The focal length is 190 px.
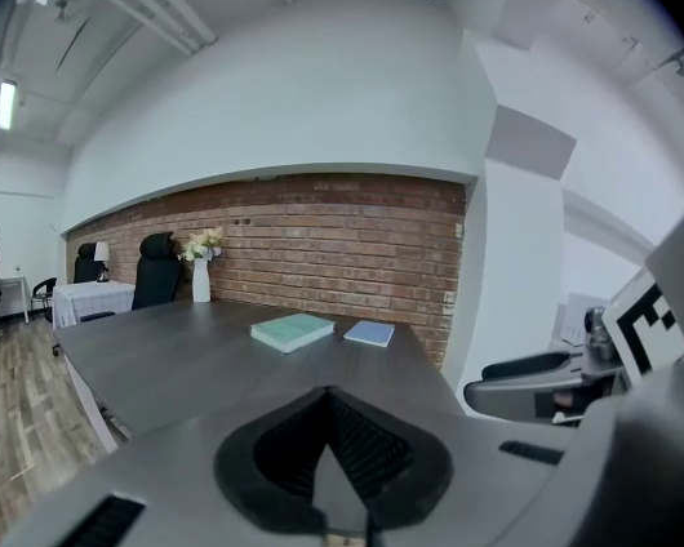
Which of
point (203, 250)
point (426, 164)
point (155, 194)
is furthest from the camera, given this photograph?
point (155, 194)

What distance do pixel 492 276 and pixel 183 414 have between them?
93.4 cm

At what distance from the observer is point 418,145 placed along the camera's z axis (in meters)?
0.707

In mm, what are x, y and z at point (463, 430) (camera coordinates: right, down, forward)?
(196, 235, 221)

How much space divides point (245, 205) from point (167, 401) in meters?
0.968

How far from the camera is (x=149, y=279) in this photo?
910 mm

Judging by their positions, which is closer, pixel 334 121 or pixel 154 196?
pixel 334 121

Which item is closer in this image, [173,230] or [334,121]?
[334,121]

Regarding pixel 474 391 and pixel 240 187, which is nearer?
pixel 474 391

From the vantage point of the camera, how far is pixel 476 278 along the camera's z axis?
68.4cm

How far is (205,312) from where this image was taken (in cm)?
72.0

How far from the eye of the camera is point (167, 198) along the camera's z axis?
40.91 inches

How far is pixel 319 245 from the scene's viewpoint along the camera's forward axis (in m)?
0.906

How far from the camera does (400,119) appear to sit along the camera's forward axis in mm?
709

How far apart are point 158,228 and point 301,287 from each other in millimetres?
1196

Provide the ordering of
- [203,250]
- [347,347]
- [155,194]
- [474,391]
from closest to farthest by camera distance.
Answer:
[474,391] < [347,347] < [203,250] < [155,194]

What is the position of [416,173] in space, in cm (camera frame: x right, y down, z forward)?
(31.4, -42.4, 76.8)

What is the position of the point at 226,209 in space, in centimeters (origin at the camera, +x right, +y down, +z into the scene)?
(-63.7, -37.2, 97.0)

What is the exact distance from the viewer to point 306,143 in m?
0.762

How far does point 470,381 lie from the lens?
2.096ft

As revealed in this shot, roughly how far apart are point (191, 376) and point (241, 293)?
716mm

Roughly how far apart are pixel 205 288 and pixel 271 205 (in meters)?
0.564

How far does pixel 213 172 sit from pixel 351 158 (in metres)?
0.694
